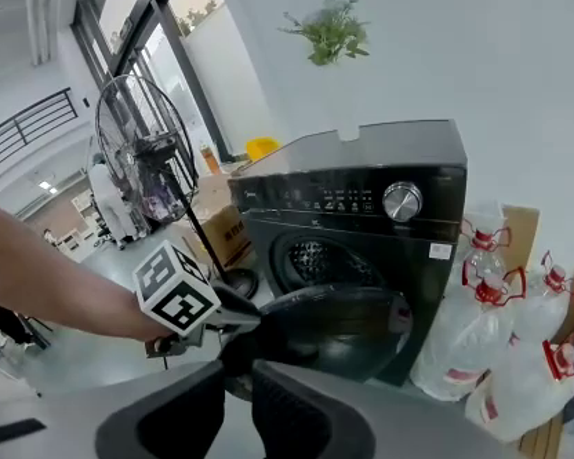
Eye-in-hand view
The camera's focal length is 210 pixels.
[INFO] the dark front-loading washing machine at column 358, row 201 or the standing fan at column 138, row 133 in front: the dark front-loading washing machine
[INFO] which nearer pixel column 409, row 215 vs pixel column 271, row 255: pixel column 409, row 215
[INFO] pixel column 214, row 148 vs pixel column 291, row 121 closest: pixel column 291, row 121
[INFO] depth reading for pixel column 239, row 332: 0.28 m
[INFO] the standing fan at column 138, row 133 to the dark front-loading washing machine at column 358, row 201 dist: 3.71 m
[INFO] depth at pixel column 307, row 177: 0.45 m
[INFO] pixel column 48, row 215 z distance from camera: 3.17 m
